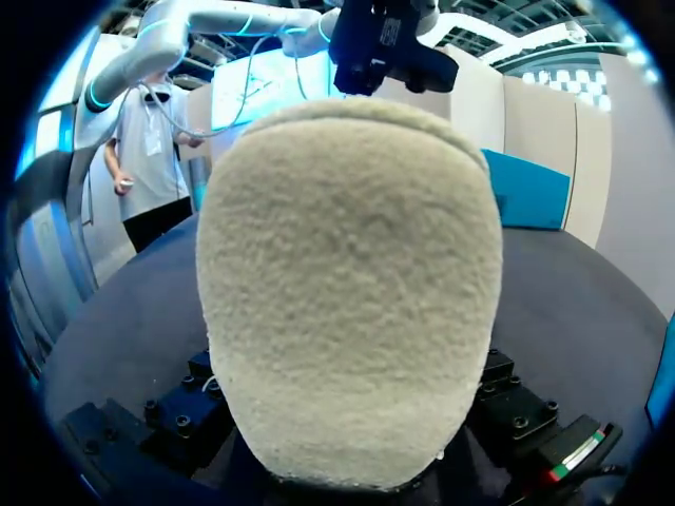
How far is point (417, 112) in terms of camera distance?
4.0cm

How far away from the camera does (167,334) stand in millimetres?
132

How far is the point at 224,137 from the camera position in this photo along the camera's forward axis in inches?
61.45

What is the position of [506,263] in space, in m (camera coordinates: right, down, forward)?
(0.199, 0.004, 0.237)

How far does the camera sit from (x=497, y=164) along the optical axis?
30.2 cm

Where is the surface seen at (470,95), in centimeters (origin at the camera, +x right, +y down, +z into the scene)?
(95.4, -132.0, 123.1)

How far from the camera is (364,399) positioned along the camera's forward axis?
42 millimetres

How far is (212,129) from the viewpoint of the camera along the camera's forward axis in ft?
4.916

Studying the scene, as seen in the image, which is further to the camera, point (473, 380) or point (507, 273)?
point (507, 273)

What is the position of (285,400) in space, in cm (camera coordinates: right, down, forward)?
(-1.5, 3.2, 4.2)

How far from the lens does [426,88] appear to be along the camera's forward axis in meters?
0.165

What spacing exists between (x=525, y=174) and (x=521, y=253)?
181 mm

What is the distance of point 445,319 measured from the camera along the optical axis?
42 millimetres

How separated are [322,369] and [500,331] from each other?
6.40 inches

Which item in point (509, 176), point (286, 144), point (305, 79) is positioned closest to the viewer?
point (286, 144)

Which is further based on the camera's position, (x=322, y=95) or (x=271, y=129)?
(x=322, y=95)

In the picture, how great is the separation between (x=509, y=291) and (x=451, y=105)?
168.6 cm

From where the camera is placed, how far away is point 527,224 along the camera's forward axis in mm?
360

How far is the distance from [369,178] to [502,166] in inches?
15.84

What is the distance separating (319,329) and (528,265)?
31.0cm

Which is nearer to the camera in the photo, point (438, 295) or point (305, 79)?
point (438, 295)

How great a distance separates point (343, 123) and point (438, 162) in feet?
0.067

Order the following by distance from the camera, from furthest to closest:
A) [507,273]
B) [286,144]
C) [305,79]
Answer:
[305,79]
[507,273]
[286,144]
